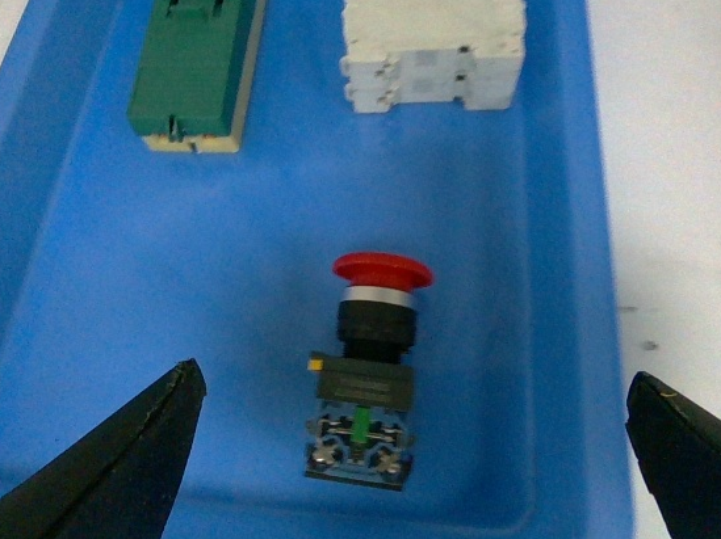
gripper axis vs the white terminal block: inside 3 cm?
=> no
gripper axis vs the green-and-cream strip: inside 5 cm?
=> no
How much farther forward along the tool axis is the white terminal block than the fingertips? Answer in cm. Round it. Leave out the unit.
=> 16
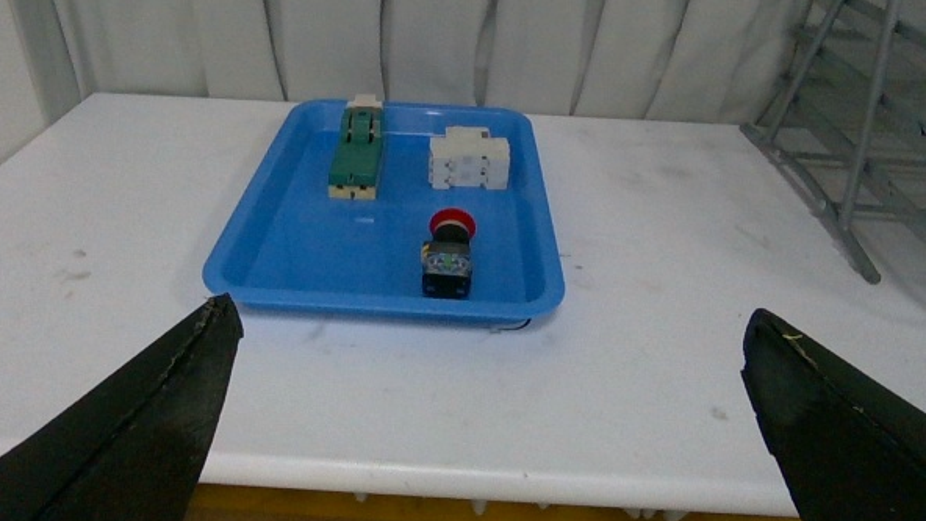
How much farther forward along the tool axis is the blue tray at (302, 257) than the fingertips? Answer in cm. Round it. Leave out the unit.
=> 34
